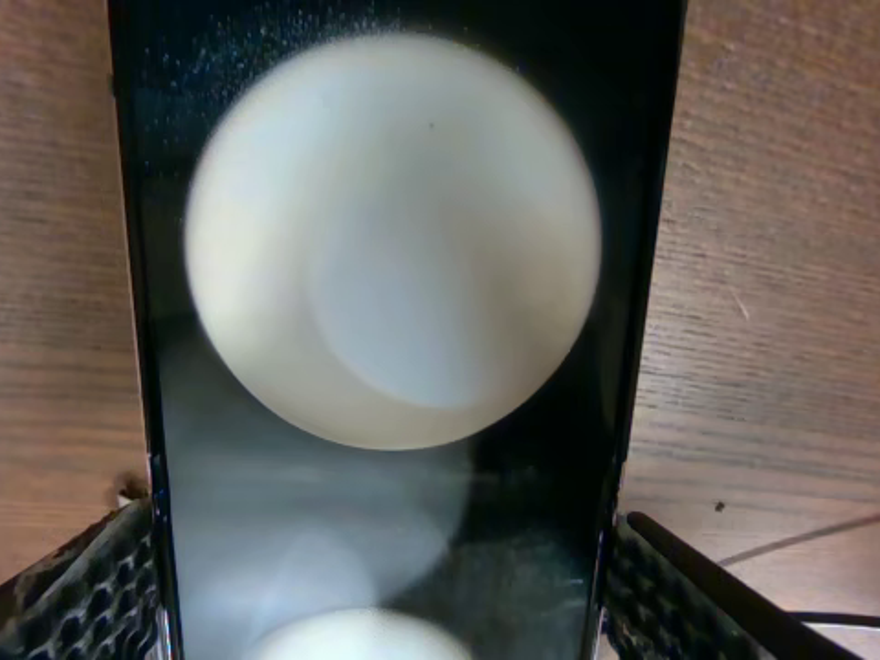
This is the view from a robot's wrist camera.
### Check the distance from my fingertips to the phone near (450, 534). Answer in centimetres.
I'd put it at 1.3 centimetres.

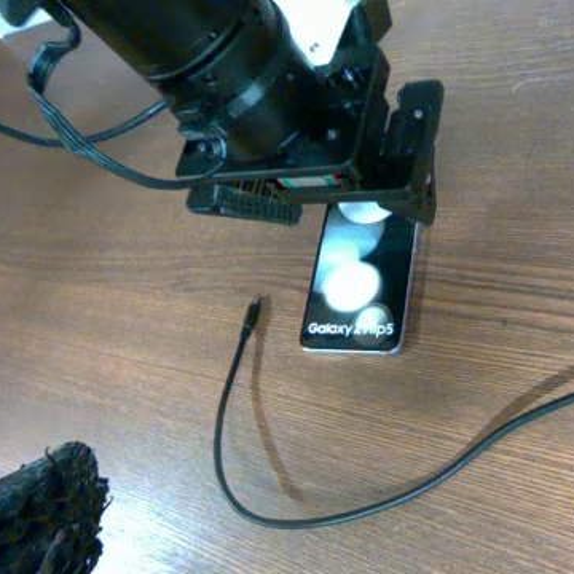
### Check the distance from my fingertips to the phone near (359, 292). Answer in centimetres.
I'd put it at 22.9 centimetres.

